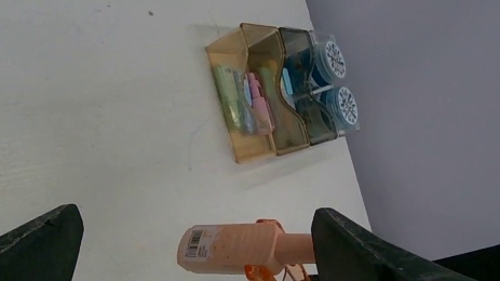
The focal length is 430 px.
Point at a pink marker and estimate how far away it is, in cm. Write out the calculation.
Location: (259, 105)
Edge pixels: (251, 73), (266, 133)
Span in pixels = sqrt((266 - 251)**2 + (133 - 73)**2) = 62 px
Actual span ~ 8.4 cm
Distance = focal length * actual span / span in pixels = 430 * 8.4 / 62 = 58.3 cm
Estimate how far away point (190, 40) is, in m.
0.517
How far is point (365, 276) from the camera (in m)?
0.098
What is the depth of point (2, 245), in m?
0.103
